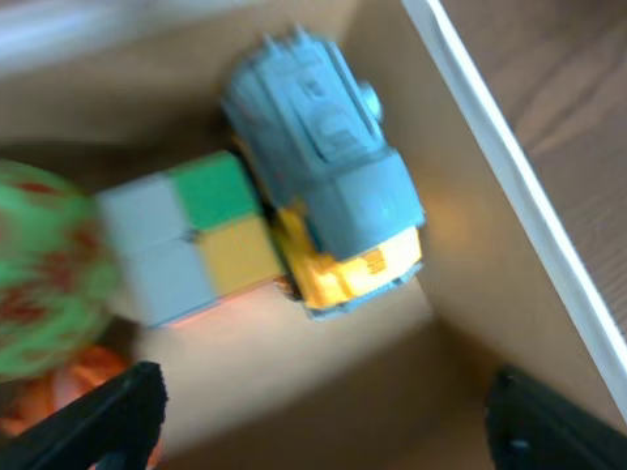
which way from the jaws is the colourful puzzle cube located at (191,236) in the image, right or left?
left

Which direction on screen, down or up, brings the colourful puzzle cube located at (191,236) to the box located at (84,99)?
up

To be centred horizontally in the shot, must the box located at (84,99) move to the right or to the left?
right

